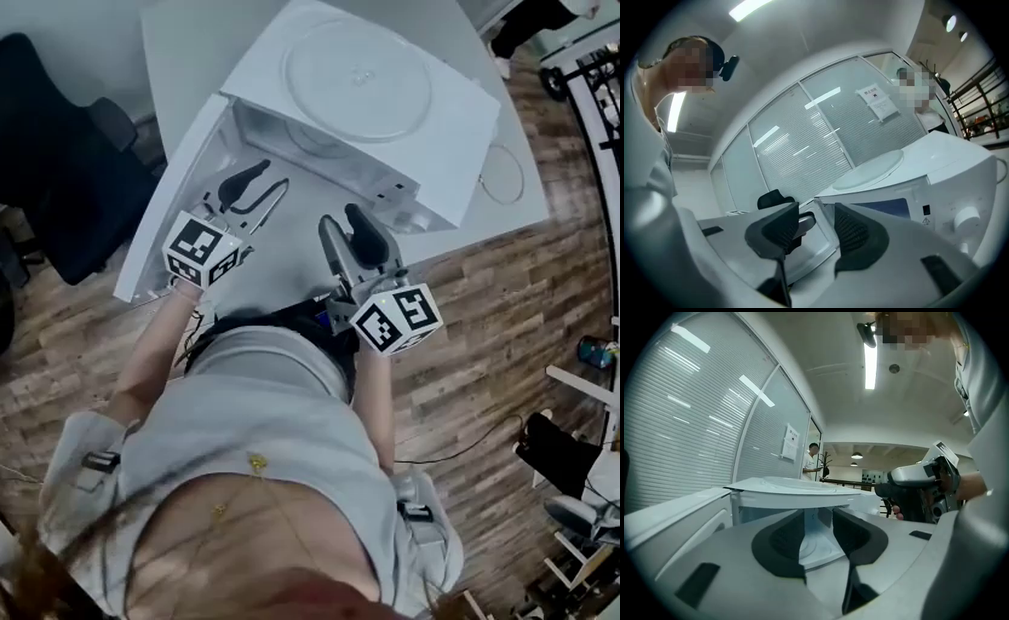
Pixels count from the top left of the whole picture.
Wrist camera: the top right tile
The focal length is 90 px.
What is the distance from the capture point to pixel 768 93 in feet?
4.085

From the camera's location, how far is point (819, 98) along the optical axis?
1.024 m

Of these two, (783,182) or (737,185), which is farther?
(737,185)

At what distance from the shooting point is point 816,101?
1.032 meters

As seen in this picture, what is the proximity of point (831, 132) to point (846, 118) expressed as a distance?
0.746 feet

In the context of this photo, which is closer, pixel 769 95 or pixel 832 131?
pixel 832 131

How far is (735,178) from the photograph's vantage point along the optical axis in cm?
131.3

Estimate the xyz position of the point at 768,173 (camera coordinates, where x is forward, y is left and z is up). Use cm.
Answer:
(112.5, 65.1, -21.5)

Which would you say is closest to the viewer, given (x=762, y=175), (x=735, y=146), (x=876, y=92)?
(x=876, y=92)

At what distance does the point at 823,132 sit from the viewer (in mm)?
986

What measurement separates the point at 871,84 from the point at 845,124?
2.281 feet

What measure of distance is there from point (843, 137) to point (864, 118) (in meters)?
0.324

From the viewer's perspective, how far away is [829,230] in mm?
296

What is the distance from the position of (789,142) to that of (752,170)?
0.729 metres

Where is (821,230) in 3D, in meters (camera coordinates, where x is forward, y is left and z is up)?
(0.292, -0.019, -0.276)

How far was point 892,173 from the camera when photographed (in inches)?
6.35

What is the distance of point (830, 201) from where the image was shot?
0.914ft
